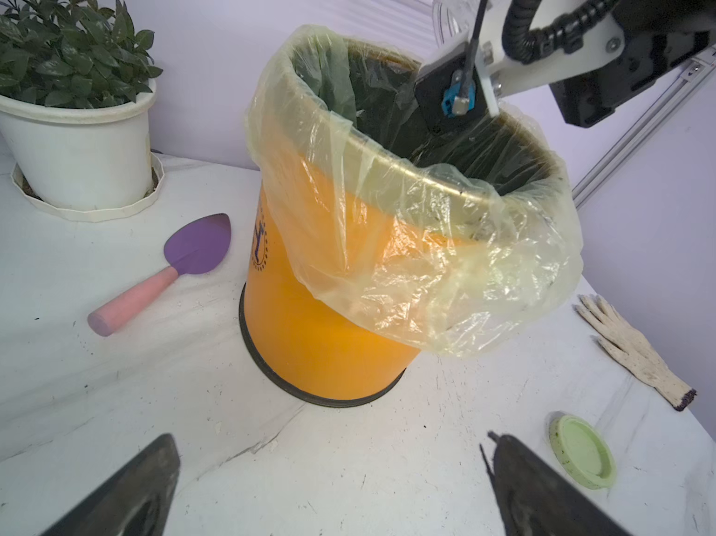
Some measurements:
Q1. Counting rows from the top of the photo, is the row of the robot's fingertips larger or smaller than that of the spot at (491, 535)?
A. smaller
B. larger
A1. A. smaller

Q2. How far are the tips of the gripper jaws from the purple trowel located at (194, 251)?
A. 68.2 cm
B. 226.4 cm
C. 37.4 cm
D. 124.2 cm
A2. C. 37.4 cm

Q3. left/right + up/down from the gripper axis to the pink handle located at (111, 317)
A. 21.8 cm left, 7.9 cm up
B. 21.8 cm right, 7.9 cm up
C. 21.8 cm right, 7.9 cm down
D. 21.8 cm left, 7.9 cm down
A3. D. 21.8 cm left, 7.9 cm down

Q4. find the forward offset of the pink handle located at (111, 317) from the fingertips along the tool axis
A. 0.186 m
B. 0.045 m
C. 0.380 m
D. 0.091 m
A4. A. 0.186 m

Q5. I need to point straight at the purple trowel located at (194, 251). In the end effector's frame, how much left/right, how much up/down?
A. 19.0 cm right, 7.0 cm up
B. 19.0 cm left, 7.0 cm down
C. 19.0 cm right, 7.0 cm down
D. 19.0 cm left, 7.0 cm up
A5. B. 19.0 cm left, 7.0 cm down

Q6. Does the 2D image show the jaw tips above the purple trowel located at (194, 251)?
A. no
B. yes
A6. A. no

